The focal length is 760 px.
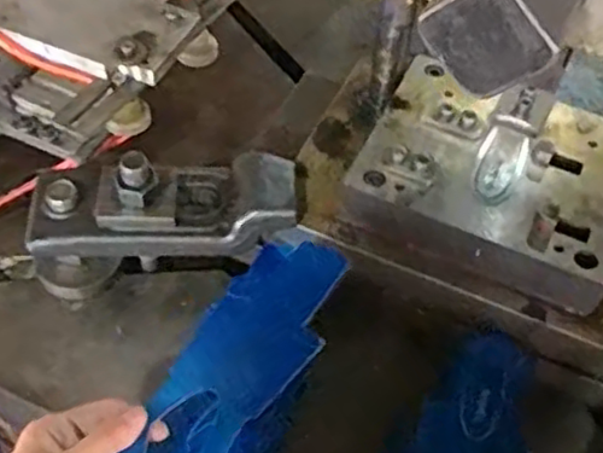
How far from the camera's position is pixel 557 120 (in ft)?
1.963

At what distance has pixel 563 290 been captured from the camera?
521 millimetres

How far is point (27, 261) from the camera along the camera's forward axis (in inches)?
25.07

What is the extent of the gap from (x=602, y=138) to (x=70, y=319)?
443 mm

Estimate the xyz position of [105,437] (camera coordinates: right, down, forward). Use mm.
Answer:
(-106, 114, 413)

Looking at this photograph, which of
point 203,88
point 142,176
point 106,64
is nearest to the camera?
point 106,64

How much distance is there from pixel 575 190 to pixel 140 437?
13.87 inches

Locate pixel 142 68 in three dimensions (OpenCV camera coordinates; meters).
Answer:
(-0.103, -0.102, 0.494)

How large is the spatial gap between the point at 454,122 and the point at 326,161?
0.348 ft

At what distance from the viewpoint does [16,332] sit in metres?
0.589

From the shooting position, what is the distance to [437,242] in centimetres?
54.4

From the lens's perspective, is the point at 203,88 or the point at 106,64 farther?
the point at 203,88

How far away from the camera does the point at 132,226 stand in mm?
552

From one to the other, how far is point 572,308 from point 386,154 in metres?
0.175

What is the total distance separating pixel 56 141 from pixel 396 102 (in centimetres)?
26.7

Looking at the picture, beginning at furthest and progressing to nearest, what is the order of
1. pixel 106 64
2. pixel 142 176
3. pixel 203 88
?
pixel 203 88 > pixel 142 176 > pixel 106 64

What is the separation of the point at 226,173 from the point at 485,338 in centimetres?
23.7

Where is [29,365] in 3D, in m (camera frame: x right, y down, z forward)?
(-0.205, 0.104, 0.577)

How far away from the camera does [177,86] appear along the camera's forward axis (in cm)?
80.1

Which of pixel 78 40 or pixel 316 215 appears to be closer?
pixel 78 40

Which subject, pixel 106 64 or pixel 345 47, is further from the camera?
pixel 345 47

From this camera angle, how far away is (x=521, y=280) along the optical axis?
0.531 meters

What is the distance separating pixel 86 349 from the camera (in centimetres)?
58.7
